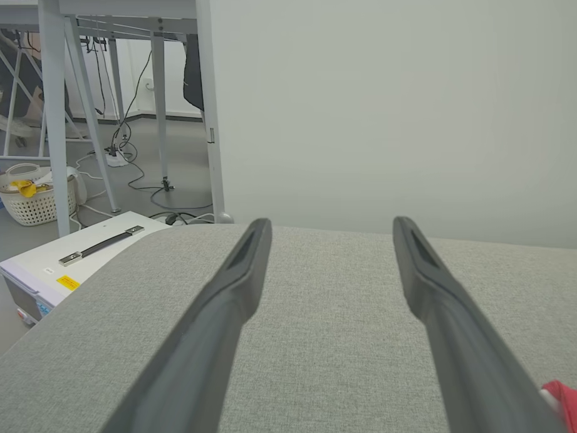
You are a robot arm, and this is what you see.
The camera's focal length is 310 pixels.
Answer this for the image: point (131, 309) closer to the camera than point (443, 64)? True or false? true
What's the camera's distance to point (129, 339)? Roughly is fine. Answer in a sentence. The depth is 12 inches.
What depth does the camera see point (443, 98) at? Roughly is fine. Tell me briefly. Estimated at 20 inches.
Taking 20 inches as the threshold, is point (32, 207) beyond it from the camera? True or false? true
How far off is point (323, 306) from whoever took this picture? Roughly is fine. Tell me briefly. Depth: 13 inches.
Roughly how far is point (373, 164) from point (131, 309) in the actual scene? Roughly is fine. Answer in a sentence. It's about 17 inches.
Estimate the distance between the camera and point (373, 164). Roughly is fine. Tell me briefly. 22 inches, roughly.
